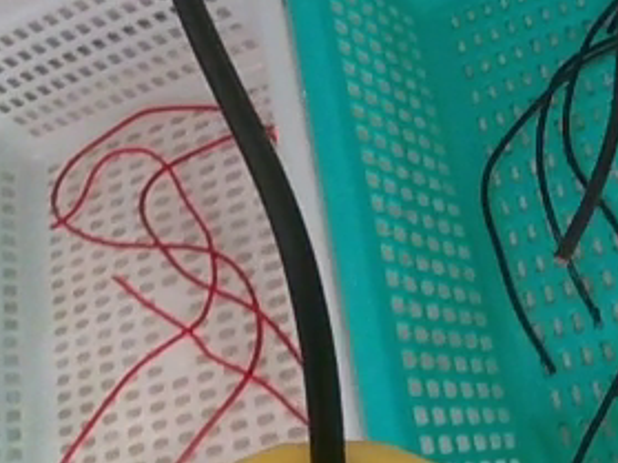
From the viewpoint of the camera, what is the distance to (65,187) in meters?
0.539

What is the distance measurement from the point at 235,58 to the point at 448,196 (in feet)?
0.520

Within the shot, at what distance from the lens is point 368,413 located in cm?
31.8

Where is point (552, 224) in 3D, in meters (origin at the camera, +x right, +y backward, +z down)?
(0.112, -0.400, -0.004)

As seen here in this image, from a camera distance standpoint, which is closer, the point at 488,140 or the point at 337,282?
the point at 337,282

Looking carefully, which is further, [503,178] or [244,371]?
[244,371]

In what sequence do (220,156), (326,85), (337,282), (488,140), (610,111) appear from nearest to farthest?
1. (337,282)
2. (326,85)
3. (610,111)
4. (488,140)
5. (220,156)

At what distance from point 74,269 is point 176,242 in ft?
0.240

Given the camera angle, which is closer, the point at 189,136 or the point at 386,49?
the point at 386,49

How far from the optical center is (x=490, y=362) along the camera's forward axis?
387 mm

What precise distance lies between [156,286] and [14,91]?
5.67 inches

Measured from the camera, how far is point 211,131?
0.499 metres

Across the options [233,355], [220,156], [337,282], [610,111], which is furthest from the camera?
[220,156]

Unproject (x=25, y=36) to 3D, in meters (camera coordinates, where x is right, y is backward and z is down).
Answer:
(-0.155, -0.470, -0.107)

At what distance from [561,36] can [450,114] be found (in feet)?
0.217

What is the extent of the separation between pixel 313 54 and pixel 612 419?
0.200m

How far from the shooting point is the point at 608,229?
0.393 metres

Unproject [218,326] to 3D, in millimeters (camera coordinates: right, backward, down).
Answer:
(-48, -467, 50)

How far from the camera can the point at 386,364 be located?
32.0 cm

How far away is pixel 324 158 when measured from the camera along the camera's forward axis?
1.145 feet

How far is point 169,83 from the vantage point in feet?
1.667

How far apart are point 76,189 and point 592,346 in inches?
12.42

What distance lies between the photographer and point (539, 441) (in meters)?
0.386
